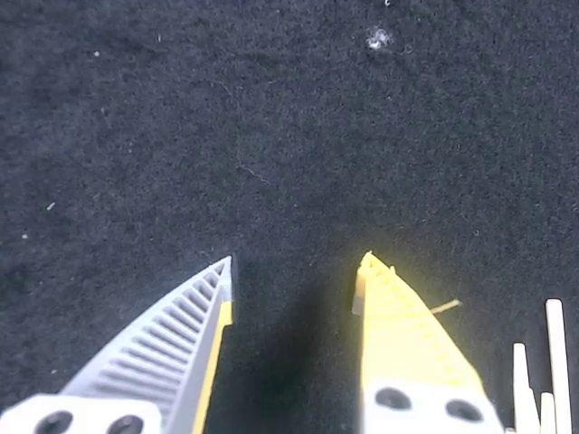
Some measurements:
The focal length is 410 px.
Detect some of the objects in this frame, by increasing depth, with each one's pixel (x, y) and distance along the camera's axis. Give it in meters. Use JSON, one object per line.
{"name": "white wooden stick", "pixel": [547, 422], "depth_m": 0.183}
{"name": "white wooden stick", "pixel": [555, 328], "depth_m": 0.189}

